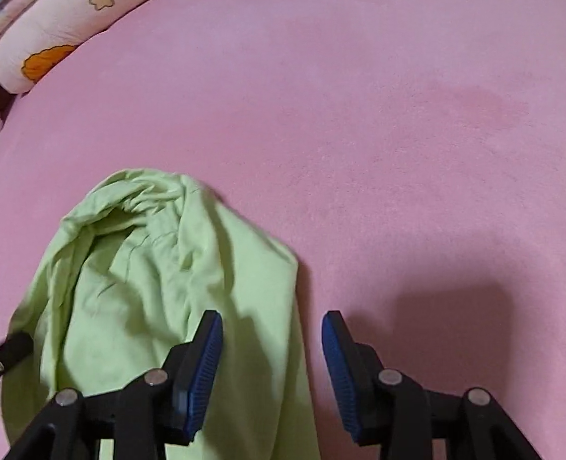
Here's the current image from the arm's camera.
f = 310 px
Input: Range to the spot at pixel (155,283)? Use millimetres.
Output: 150mm
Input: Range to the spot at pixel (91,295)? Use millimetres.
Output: 142mm
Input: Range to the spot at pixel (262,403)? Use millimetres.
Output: 112mm
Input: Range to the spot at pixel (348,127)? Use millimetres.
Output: 183mm
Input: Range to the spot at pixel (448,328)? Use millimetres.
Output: 121mm
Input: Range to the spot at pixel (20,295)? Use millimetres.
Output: 231mm
